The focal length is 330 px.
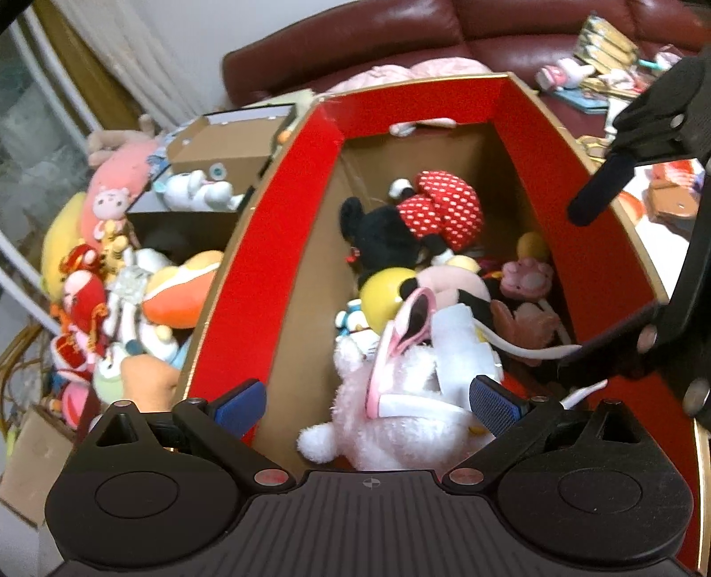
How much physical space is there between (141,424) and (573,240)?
265mm

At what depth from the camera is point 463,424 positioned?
16.2cm

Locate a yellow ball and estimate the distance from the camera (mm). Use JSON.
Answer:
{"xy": [384, 292], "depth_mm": 390}

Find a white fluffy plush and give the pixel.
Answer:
[415, 441]

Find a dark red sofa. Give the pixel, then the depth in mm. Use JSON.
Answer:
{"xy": [400, 45], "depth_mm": 893}

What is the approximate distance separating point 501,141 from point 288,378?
418mm

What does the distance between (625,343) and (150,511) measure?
133mm

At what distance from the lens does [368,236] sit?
454mm

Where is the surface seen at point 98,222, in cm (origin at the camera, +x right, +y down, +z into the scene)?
(-81.4, -23.6, 72.9)

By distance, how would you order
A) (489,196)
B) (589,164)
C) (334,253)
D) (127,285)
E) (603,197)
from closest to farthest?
(603,197) < (589,164) < (334,253) < (489,196) < (127,285)

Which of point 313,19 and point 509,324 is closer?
point 509,324

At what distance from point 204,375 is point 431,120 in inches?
16.30

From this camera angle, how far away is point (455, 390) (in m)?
0.18

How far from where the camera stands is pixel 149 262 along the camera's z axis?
0.67 metres

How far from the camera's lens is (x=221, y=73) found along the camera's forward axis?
3.681 feet

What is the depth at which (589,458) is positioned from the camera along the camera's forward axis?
0.06 metres

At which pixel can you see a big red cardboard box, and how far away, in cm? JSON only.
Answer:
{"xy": [284, 221], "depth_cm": 30.5}

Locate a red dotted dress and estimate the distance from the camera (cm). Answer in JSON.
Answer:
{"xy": [439, 213], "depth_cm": 41.5}

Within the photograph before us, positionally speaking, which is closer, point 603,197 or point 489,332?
point 603,197

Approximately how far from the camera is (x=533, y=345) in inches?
10.12

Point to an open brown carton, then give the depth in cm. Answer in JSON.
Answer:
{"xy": [221, 147], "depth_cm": 78.0}

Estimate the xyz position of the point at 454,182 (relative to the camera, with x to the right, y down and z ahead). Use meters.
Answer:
(0.114, -0.158, 0.412)

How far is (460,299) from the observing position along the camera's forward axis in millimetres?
282
